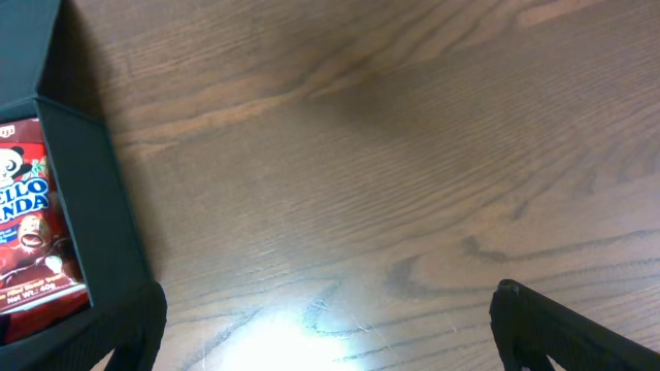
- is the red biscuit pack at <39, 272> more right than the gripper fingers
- Nope
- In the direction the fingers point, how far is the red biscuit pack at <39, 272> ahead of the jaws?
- Around 5 inches
